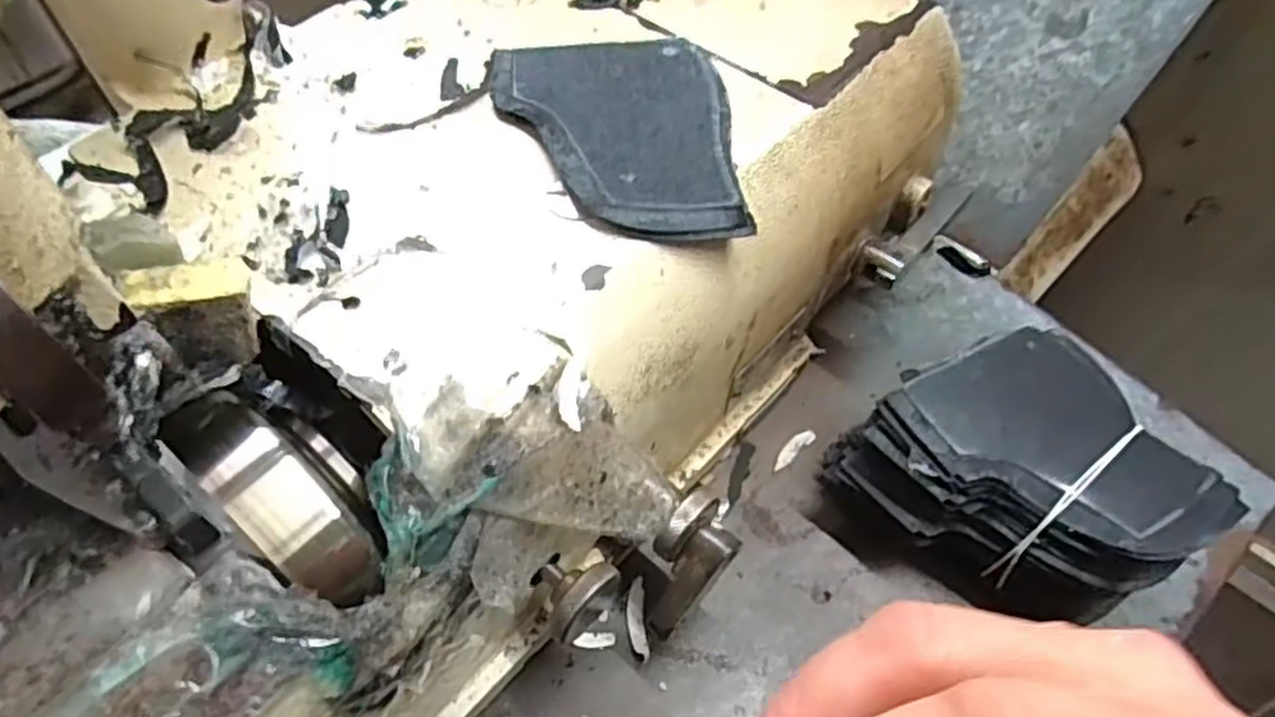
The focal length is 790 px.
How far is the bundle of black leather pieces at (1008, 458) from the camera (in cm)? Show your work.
Opposite edges: (917, 375), (1150, 587)
Real size ≈ 14.2 cm
Apparent size = √((1150 - 917)² + (587 - 375)²) = 315 px
Distance = focal length · real size / apparent size = 790 · 14.2 / 315 = 35.6 cm
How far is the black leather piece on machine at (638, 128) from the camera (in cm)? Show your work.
Opposite edges: (494, 107), (730, 107)
Real size ≈ 9.4 cm
Apparent size = 730 - 494 = 236 px
Distance = focal length · real size / apparent size = 790 · 9.4 / 236 = 31.5 cm
